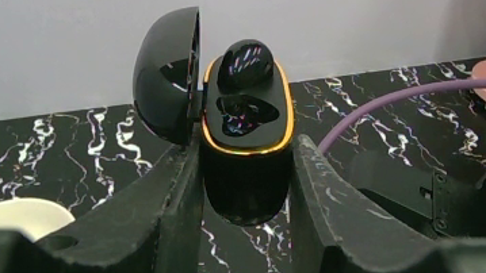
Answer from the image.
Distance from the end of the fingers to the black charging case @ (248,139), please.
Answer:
25 millimetres
